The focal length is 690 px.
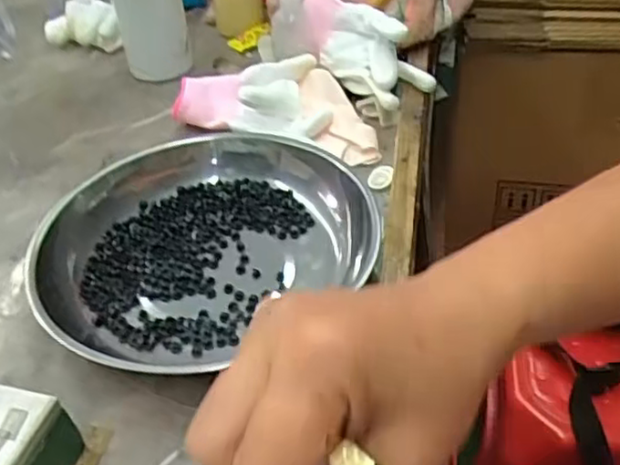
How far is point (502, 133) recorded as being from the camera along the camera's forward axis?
0.816 metres

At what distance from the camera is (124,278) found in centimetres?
48.7

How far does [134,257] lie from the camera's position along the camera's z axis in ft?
1.647

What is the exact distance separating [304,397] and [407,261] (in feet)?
0.850

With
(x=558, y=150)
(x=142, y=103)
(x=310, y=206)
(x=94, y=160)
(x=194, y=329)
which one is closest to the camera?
(x=194, y=329)

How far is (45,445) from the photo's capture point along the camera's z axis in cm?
35.6

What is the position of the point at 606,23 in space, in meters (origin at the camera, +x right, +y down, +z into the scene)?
(0.286, -0.202, 0.653)

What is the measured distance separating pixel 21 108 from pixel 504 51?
1.561 feet

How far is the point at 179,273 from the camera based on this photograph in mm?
488

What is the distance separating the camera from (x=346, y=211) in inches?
18.12

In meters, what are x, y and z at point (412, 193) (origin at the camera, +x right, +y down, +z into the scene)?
(0.075, -0.028, 0.502)

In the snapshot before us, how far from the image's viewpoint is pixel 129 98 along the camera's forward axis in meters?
0.680

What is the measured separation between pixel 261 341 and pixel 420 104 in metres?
0.409

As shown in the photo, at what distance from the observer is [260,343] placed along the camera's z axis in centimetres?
21.4

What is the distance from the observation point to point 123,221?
52.8 centimetres

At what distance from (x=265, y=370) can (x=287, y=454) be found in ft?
0.083

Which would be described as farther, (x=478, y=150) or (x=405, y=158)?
(x=478, y=150)

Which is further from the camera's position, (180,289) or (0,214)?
(0,214)

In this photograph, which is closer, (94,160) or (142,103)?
(94,160)

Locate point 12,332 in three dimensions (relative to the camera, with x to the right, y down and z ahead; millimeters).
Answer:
(-193, 65, 460)

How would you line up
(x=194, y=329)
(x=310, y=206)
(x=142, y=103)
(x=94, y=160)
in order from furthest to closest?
1. (x=142, y=103)
2. (x=94, y=160)
3. (x=310, y=206)
4. (x=194, y=329)

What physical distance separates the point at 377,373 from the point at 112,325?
0.293 metres

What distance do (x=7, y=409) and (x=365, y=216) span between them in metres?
0.238
